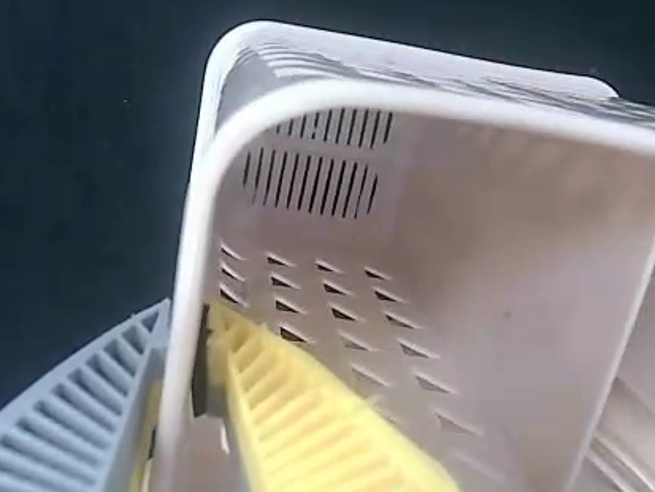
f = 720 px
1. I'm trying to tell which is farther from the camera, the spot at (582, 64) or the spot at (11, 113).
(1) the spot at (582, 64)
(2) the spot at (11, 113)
1
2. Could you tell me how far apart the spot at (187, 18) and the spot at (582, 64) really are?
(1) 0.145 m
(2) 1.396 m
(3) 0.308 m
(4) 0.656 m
1
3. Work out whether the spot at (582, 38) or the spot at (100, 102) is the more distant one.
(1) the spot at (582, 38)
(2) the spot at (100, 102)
1
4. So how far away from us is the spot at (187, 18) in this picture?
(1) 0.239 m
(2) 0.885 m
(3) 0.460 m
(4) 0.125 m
1
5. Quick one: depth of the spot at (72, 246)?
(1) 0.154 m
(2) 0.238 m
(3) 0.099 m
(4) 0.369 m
2
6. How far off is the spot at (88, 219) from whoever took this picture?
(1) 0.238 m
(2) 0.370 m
1
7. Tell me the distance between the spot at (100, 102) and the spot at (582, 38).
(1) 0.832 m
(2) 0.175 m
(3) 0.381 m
2
